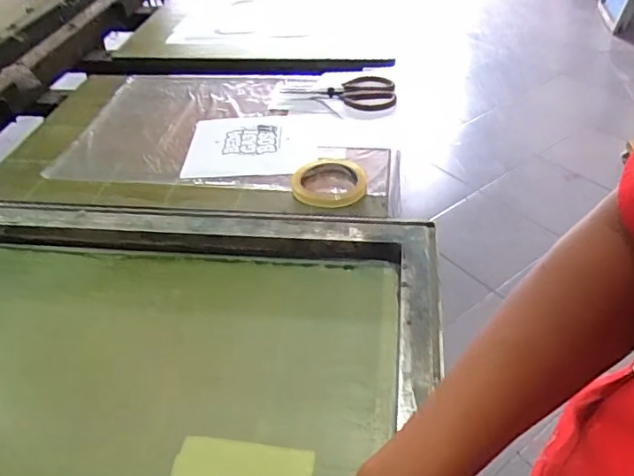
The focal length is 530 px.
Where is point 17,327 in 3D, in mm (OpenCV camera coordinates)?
(-319, 96, 565)

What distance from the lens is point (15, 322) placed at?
571mm

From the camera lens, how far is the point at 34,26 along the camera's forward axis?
1.244 m

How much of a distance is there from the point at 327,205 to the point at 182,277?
20.6 cm

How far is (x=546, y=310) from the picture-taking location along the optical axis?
1.062 feet

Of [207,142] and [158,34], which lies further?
[158,34]

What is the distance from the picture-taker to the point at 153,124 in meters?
0.867

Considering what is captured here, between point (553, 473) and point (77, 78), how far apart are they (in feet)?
3.451

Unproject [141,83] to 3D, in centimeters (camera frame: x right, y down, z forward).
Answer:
(-31.9, -28.0, 96.0)

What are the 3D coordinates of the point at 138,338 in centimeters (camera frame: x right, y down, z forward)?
(-18.3, 10.3, 54.4)

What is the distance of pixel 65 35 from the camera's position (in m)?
1.018

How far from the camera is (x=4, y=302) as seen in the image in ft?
1.944

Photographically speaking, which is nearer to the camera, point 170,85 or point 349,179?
point 349,179

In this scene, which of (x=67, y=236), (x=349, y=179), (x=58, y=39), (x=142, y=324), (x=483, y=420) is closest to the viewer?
(x=483, y=420)

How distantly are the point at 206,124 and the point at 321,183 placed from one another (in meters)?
0.256

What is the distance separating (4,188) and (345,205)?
482 mm

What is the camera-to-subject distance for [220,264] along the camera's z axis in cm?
61.1

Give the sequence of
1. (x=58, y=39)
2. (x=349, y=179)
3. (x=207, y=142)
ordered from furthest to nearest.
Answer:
(x=58, y=39), (x=207, y=142), (x=349, y=179)

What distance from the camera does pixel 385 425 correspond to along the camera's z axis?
458 millimetres

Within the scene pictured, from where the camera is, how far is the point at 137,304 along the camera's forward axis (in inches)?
22.74

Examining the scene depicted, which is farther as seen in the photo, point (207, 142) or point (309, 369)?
point (207, 142)

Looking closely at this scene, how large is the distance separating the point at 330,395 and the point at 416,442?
0.587 feet

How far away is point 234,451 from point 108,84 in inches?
29.19
